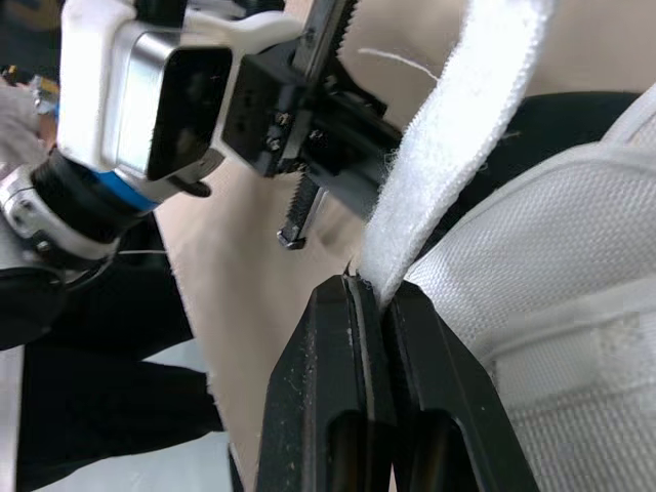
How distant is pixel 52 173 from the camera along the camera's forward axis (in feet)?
0.653

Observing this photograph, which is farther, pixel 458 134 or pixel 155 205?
pixel 155 205

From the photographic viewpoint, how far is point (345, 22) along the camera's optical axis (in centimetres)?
13.7

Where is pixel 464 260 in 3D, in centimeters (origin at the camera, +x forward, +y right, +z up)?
(11.1, 3.8, -0.3)

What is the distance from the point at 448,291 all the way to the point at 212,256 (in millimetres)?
236

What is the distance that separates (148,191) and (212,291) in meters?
0.111

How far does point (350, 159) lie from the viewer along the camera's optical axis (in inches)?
5.62

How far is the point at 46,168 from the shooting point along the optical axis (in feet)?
0.660

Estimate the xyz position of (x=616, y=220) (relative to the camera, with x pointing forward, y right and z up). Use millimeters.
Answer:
(86, 63, 6)

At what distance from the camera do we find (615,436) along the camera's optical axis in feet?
0.225

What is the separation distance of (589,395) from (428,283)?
0.049m

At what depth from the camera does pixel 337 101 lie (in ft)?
0.466

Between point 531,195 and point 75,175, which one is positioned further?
point 75,175

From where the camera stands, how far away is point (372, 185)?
139 millimetres

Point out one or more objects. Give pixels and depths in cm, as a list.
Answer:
- white strap (456, 154): 6.3 cm

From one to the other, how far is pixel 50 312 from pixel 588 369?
0.838 ft

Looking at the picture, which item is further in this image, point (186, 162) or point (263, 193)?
point (263, 193)

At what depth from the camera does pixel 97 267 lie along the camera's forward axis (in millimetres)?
242
